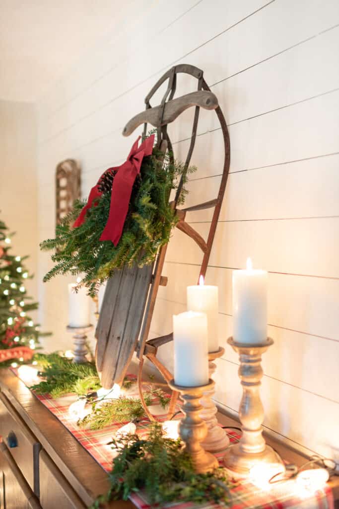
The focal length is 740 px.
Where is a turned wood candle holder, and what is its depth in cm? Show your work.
Location: (250, 412)
Opposite edges: (247, 473), (251, 344)
Size in pixels = √((251 − 247)² + (473 − 344)²) = 129 px
Real size ≈ 25.9 cm
Depth = focal length × real size ÷ size in pixels = 740 × 25.9 ÷ 129 = 148.6 cm
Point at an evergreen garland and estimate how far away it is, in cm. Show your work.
Location: (134, 231)
Opposite edges: (44, 280), (194, 167)
Size in pixels = √((194 − 44)² + (280 − 167)²) = 188 px
Real size ≈ 45.0 cm
Depth = focal length × real size ÷ size in pixels = 740 × 45.0 ÷ 188 = 177.1 cm
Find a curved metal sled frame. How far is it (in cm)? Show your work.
Location: (206, 247)
Opposite edges: (147, 415), (190, 66)
Size in pixels = √((190 − 147)² + (415 − 66)²) = 352 px
Real size ≈ 85.0 cm
Depth = focal length × real size ÷ size in pixels = 740 × 85.0 ÷ 352 = 178.7 cm
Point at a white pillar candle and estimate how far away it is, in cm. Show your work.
Location: (250, 305)
Opposite edges: (249, 258), (250, 343)
Size in pixels = √((250 − 249)² + (343 − 258)²) = 85 px
Real size ≈ 17.0 cm
Depth = focal length × real size ÷ size in pixels = 740 × 17.0 ÷ 85 = 148.0 cm
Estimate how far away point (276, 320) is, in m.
1.664
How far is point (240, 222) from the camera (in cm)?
178.0
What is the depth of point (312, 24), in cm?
154.9
